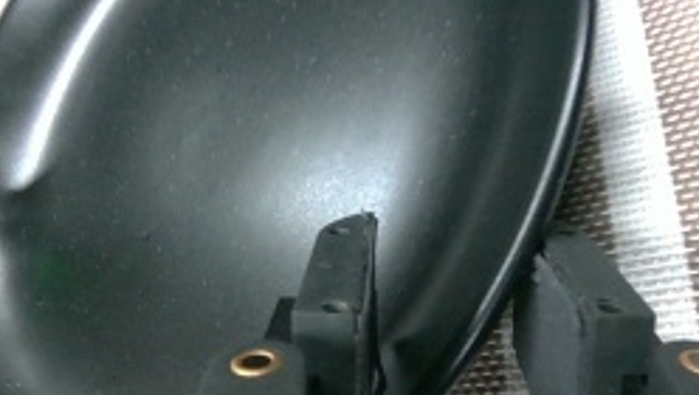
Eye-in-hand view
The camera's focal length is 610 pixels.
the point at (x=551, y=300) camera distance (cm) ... 7.3
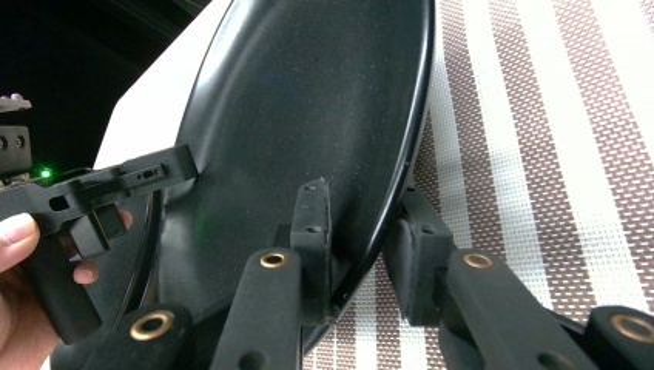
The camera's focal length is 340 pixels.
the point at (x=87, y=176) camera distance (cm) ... 19.7
